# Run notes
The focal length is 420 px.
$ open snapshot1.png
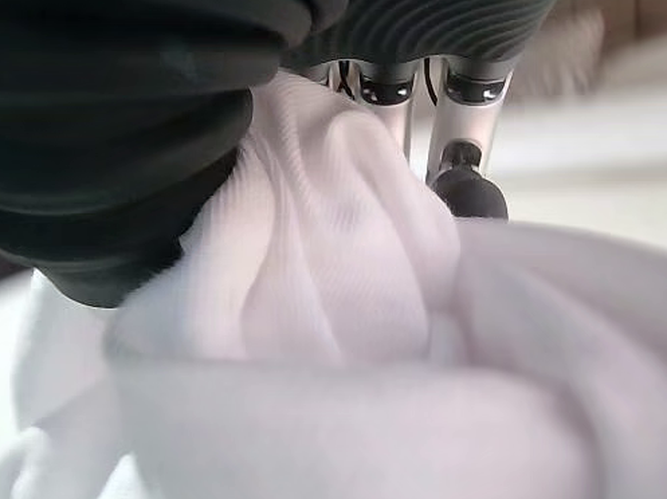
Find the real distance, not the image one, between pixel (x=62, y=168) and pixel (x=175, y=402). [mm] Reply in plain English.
Roughly 48mm.
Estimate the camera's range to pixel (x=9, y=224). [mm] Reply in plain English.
83mm or so.
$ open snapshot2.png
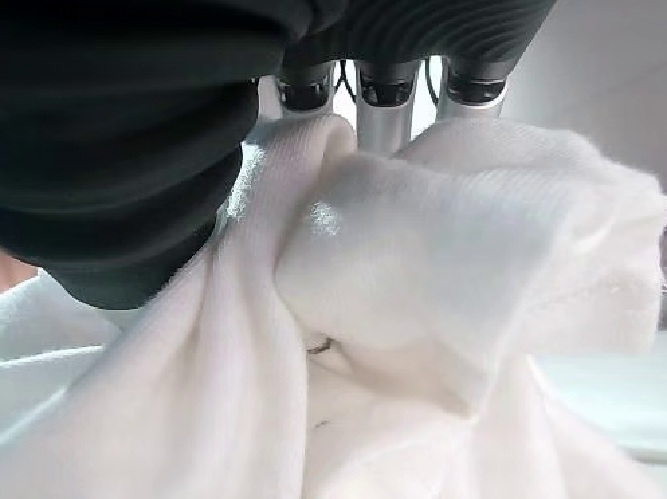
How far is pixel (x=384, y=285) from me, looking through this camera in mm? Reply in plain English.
The depth is 74mm.
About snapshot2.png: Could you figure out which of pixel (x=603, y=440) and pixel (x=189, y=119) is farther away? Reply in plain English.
Pixel (x=603, y=440), by depth.
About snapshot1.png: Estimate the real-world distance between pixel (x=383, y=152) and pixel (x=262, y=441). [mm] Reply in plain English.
About 65mm apart.
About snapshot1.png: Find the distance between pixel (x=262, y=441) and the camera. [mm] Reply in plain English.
Roughly 82mm from the viewpoint.
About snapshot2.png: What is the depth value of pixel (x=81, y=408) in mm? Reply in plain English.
73mm from the camera.
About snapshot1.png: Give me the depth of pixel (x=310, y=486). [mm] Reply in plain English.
83mm or so.
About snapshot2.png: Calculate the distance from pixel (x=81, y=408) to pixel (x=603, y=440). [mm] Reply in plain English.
It's about 148mm.
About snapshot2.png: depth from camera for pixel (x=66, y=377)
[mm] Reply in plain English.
About 96mm.
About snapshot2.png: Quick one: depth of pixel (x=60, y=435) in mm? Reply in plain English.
73mm from the camera.
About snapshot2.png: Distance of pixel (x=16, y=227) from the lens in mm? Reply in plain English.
74mm or so.
